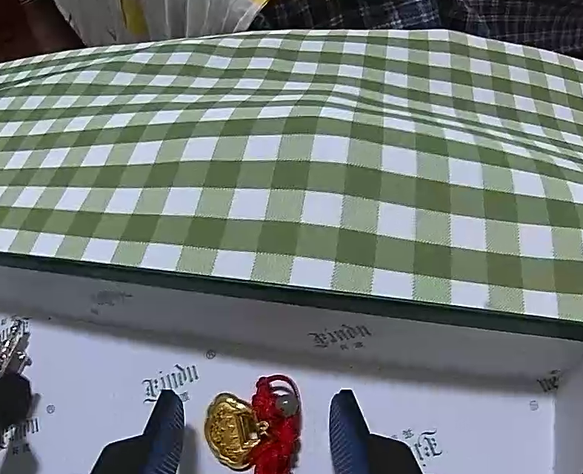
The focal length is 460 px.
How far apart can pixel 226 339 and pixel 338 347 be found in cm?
3.6

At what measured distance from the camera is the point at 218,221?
7.02 inches

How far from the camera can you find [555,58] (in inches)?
11.19

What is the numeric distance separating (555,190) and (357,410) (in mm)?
137

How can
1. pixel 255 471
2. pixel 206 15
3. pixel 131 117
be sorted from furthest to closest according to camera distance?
1. pixel 206 15
2. pixel 131 117
3. pixel 255 471

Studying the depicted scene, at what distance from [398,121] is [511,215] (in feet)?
0.23

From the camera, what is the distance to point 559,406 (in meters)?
0.12

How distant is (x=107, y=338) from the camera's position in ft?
0.48

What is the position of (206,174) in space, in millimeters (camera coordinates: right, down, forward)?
(-36, -27, 192)

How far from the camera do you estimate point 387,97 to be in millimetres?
255

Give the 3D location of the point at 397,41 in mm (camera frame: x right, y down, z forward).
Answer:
(75, -138, 296)

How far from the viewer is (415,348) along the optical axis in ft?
0.41

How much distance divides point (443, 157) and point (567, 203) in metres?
0.06

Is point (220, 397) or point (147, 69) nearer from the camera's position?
point (220, 397)

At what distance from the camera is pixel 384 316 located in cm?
11.8

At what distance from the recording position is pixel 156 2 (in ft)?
1.38

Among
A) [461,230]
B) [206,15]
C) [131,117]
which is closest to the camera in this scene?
[461,230]

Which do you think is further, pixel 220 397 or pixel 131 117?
pixel 131 117

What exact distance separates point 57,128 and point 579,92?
0.34 metres

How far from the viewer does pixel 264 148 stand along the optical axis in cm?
19.4

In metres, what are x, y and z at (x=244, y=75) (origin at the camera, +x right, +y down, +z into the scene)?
(-0.028, -0.102, 0.274)

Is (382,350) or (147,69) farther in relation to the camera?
(147,69)

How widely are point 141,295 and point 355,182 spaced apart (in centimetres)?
9.4
